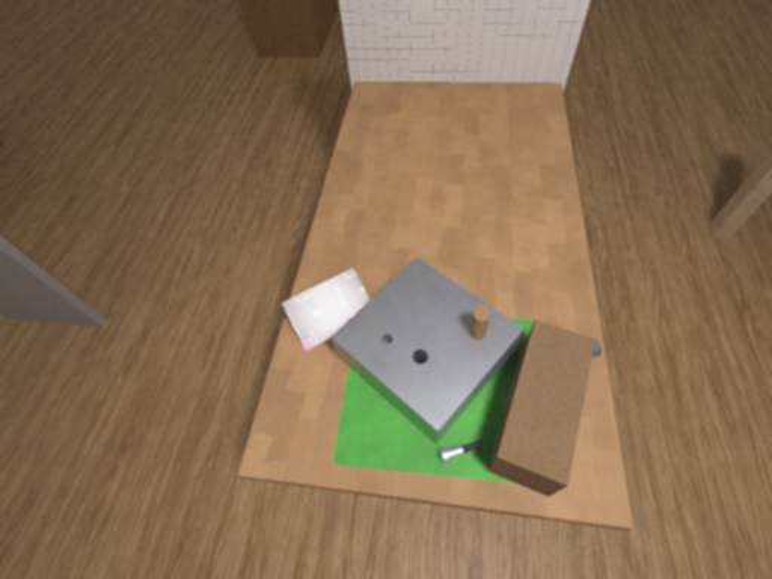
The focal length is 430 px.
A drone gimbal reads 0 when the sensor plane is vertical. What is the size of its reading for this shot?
56°
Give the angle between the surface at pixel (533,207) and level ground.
0°
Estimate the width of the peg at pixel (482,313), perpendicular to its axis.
0.024 m
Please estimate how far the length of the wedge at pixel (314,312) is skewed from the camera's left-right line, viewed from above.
30°
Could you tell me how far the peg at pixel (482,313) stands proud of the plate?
0.056 m
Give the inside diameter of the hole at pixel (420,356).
0.023 m
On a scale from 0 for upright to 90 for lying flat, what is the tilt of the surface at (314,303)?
59°
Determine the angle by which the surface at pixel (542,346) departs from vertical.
90°
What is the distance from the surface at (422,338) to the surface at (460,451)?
0.164 m
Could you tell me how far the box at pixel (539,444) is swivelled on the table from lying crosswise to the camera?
67°
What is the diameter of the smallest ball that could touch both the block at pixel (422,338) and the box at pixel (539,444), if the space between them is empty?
0.009 m
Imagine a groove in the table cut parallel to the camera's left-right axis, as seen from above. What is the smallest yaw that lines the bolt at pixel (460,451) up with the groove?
15°
